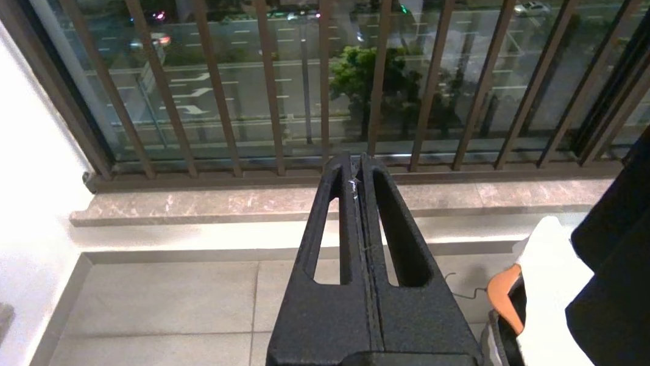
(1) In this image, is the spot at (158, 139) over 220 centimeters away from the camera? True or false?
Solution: False.
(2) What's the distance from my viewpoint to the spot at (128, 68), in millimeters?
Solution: 909 millimeters.
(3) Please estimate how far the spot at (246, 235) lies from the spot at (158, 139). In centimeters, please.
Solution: 37.9 centimeters.
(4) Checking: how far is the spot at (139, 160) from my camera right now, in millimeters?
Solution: 1140 millimeters.
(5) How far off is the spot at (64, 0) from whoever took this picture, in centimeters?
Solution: 78.3 centimeters.
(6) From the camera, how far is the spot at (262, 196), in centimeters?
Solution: 113.4 centimeters.
